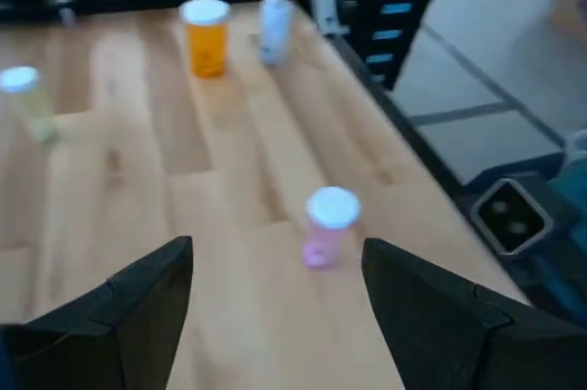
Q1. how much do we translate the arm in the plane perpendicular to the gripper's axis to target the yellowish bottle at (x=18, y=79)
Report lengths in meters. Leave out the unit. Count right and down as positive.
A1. [-0.187, -0.044]

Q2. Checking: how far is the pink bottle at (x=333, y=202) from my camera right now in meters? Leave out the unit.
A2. 0.210

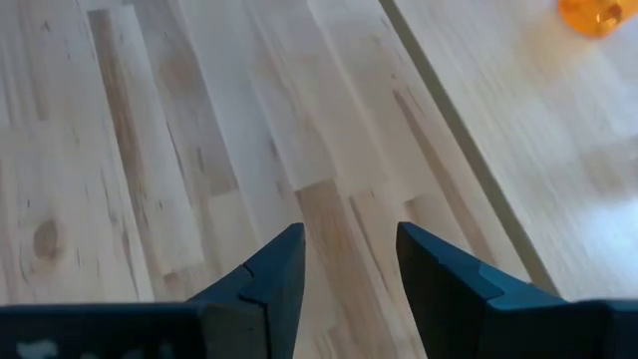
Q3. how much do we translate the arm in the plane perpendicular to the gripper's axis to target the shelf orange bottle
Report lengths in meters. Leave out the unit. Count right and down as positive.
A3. [0.150, -0.079]

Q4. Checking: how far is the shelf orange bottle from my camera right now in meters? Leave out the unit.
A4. 0.195

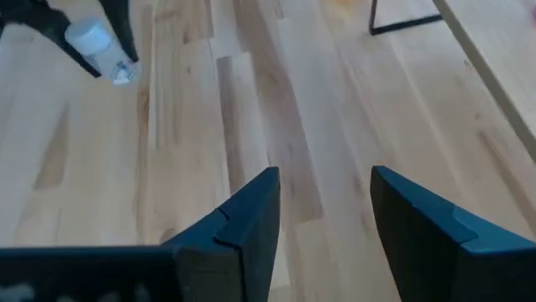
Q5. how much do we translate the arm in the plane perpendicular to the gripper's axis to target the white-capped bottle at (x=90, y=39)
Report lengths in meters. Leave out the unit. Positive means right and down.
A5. [-0.190, -0.028]

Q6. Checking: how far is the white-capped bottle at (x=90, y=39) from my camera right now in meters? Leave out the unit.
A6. 0.271

